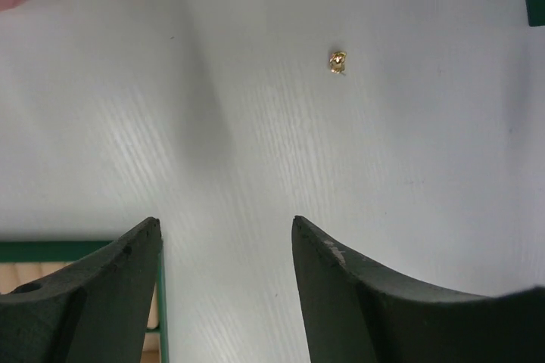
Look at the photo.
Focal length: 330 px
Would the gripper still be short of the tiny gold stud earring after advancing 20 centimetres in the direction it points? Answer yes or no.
No

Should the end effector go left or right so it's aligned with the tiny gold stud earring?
right

